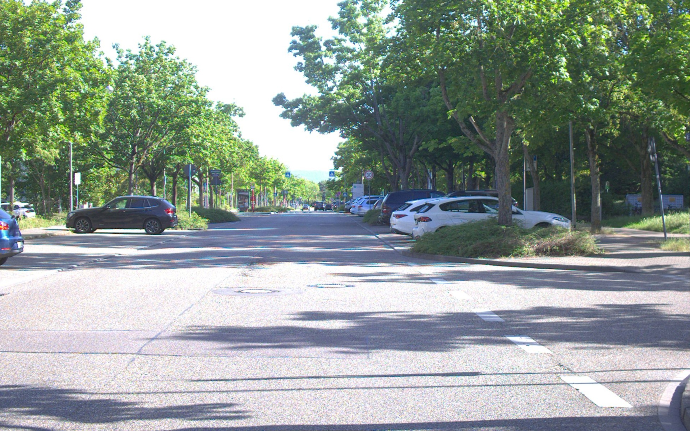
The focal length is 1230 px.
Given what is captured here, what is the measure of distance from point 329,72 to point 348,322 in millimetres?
51815

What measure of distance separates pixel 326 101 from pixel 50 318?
49.8m

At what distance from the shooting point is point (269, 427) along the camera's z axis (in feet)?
26.4

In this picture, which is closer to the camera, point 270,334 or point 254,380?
point 254,380

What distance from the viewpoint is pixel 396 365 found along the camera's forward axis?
11.1m

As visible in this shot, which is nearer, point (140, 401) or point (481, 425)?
point (481, 425)

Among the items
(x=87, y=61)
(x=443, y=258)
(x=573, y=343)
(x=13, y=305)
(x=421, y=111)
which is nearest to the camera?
(x=573, y=343)

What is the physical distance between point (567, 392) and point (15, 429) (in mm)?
4143

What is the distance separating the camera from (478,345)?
1249 centimetres

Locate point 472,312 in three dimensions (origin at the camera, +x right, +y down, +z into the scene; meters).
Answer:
(1.68, 1.31, 15.93)

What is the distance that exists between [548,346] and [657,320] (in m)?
3.23

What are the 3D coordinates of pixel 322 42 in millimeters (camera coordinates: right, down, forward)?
(-1096, -9121, 66953)

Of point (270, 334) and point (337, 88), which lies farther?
point (337, 88)

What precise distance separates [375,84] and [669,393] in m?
58.5

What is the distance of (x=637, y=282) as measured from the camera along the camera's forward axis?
22.0 m

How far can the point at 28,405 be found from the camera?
28.9 ft

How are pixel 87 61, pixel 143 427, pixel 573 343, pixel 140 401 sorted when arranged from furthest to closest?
pixel 87 61
pixel 573 343
pixel 140 401
pixel 143 427

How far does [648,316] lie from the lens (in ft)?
51.4

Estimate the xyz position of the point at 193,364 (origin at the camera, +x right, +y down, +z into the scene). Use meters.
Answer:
(-1.34, 1.37, 11.06)

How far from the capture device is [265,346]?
39.9 feet

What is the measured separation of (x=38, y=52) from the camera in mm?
47358

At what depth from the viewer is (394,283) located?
21.0 meters

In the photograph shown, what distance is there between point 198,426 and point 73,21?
134 ft
